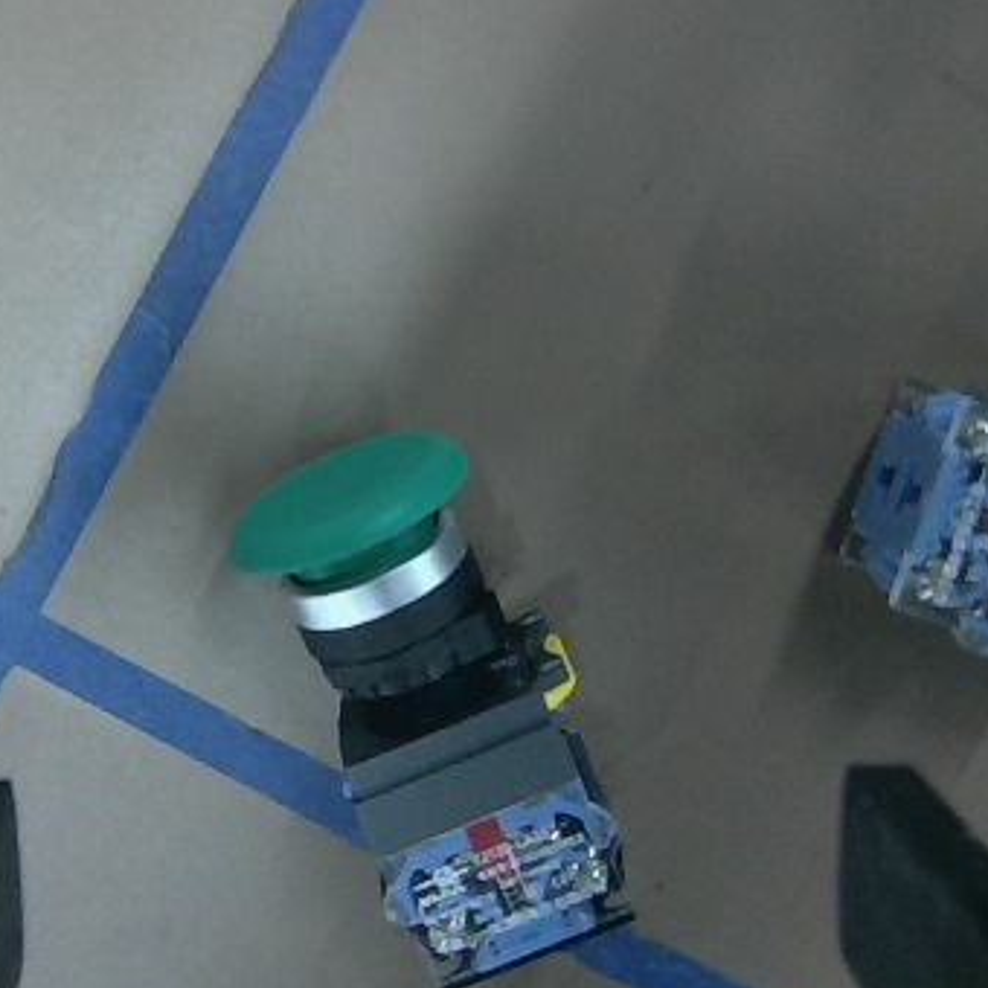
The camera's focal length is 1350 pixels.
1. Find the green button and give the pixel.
(396,579)
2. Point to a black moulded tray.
no black moulded tray visible
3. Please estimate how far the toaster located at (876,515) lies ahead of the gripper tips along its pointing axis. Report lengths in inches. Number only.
not in frame
